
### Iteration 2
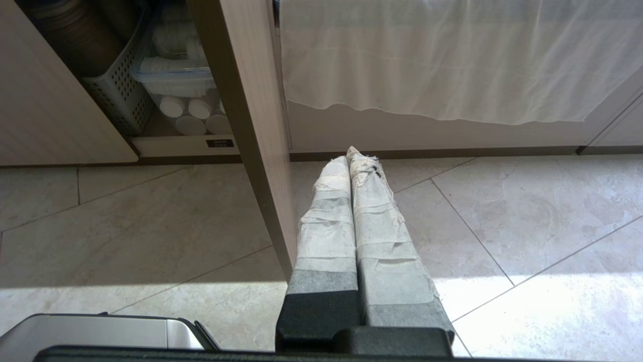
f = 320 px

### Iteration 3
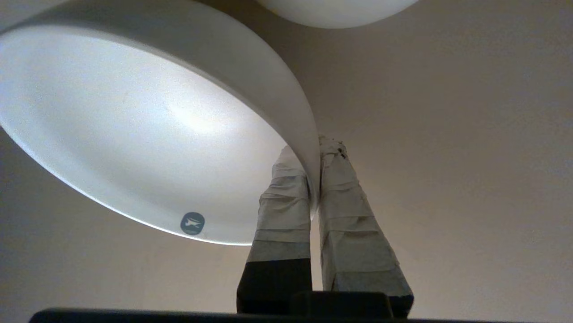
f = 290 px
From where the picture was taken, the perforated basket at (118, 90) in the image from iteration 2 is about 81.2 cm away.
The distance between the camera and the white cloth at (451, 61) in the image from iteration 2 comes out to 66.6 cm.
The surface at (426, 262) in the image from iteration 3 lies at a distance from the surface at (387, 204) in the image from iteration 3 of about 7.0 cm.
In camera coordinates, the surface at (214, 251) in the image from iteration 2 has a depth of 81.7 cm.
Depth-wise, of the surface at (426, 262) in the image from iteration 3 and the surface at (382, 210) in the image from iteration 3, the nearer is the surface at (426, 262) in the image from iteration 3.
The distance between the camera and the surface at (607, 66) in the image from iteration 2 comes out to 70.3 cm.
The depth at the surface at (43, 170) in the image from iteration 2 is 95.9 cm.
